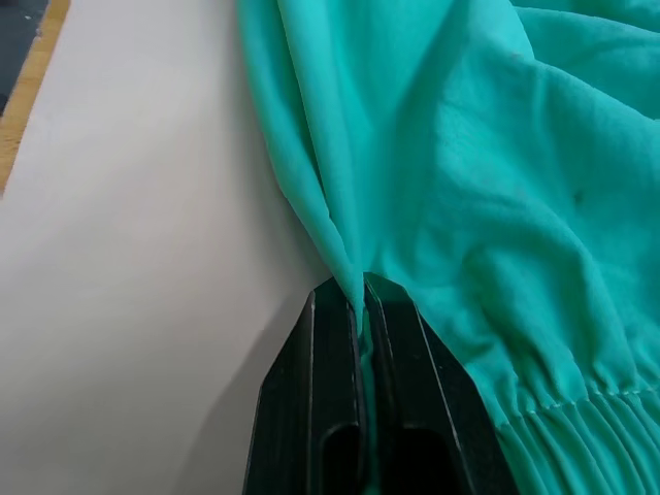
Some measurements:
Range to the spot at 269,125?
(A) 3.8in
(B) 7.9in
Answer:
(A) 3.8in
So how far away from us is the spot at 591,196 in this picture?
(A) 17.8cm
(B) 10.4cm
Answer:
(B) 10.4cm
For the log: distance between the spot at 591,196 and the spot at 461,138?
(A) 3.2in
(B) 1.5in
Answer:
(B) 1.5in
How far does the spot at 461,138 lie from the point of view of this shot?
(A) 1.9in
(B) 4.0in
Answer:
(B) 4.0in
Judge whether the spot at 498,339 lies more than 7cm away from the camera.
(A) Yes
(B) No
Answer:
(A) Yes
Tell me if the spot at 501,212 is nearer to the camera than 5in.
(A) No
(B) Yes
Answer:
(B) Yes
